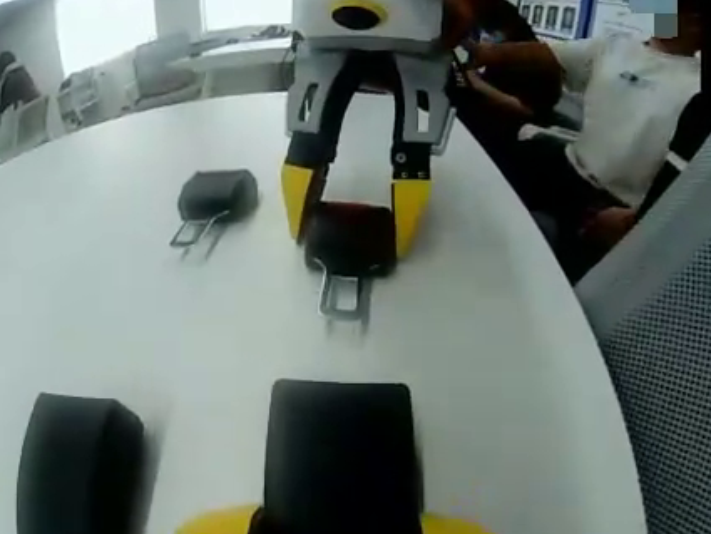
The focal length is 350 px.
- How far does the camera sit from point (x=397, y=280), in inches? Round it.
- 8in
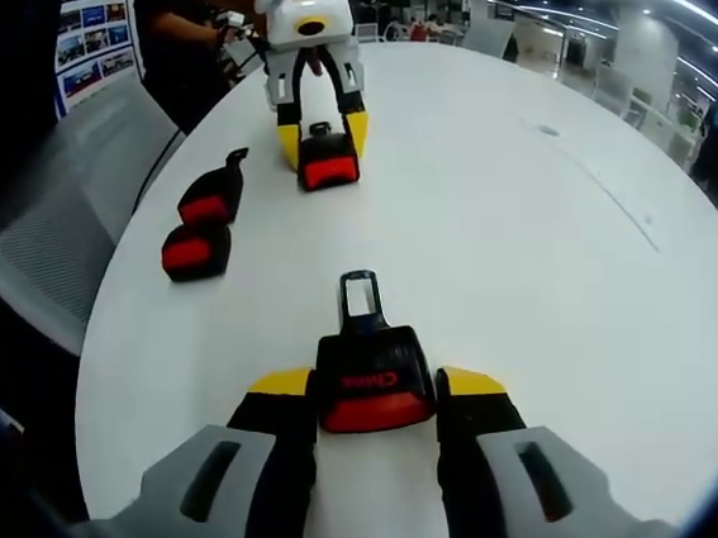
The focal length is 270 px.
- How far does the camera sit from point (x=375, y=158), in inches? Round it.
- 11in
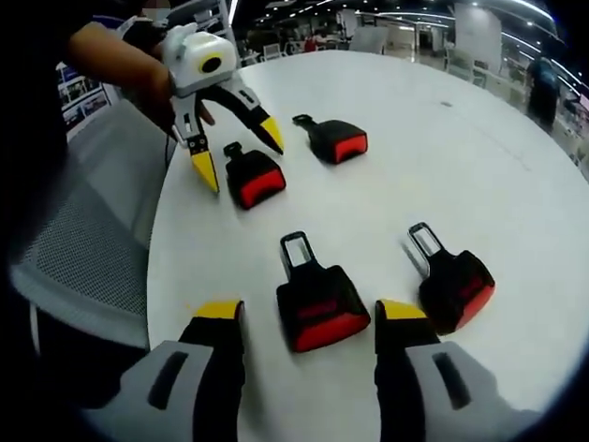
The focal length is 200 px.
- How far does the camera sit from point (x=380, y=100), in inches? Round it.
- 13in
